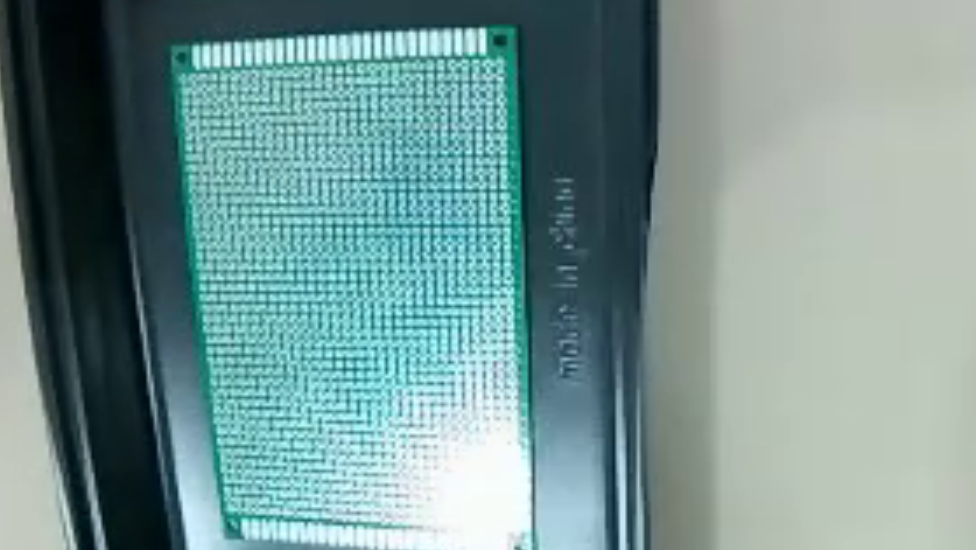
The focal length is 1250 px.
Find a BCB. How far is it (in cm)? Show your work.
Position in the image: (358, 285)
Edge pixels: (344, 36), (364, 547)
Size in pixels = √((364 - 344)² + (547 - 36)²) = 511 px
Actual size ≈ 11.8 cm
Distance from the camera = focal length × actual size / size in pixels = 1250 × 11.8 / 511 = 28.9 cm
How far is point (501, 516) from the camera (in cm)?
28.6
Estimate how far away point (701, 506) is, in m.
0.277
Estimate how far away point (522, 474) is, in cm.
28.2
